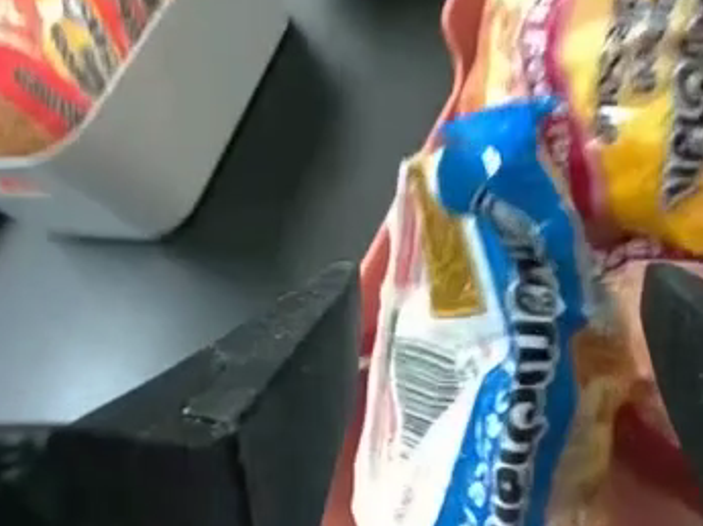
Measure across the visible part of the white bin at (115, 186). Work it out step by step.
Physical size ≈ 19.4 cm
Edge pixels: (4, 211), (284, 7)
Size in the image = √((284 − 4)² + (211 − 7)²) = 346 px
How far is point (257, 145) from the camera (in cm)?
36.7
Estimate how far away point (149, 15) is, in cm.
33.5
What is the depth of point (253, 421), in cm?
6.1
